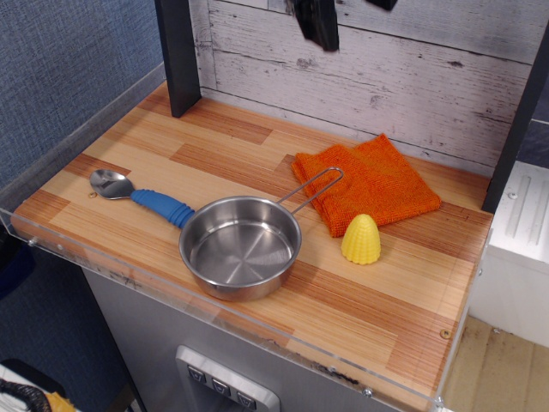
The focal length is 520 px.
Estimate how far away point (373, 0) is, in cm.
38.4
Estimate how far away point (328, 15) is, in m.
0.34
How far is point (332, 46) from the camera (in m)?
0.36
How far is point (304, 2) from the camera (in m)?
0.33
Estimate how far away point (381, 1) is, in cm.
37.8
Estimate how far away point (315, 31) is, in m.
0.36
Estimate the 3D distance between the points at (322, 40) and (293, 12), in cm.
3.1
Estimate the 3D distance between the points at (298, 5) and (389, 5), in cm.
8.5
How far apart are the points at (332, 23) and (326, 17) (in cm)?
0.9
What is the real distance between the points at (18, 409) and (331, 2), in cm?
28.9
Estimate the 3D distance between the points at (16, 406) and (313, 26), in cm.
28.9
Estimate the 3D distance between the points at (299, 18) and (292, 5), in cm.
2.7
